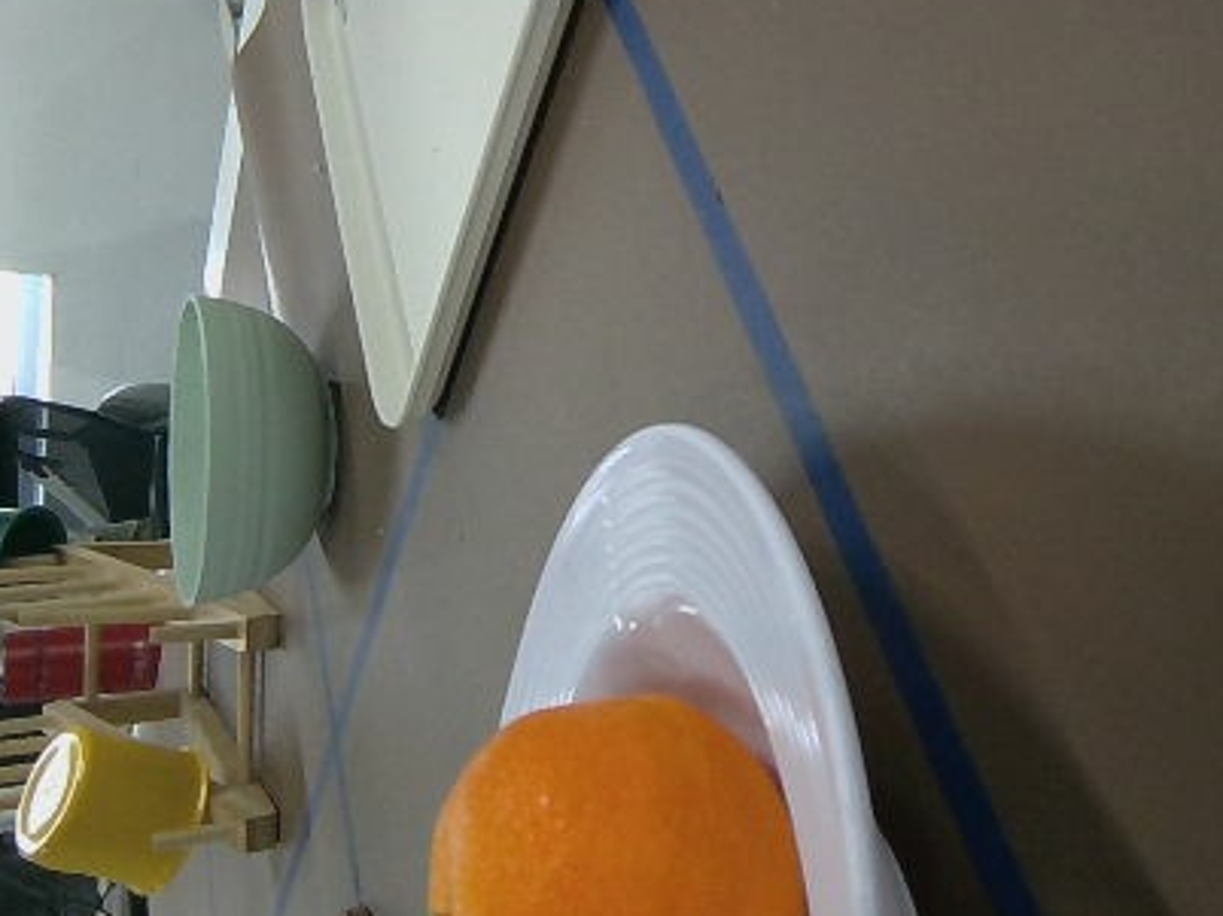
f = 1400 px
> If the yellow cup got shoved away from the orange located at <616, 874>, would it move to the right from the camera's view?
No
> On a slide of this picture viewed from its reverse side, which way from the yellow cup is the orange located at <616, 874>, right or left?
Left
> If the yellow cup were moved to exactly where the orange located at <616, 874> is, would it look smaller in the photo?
No
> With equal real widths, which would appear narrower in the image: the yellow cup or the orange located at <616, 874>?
The yellow cup
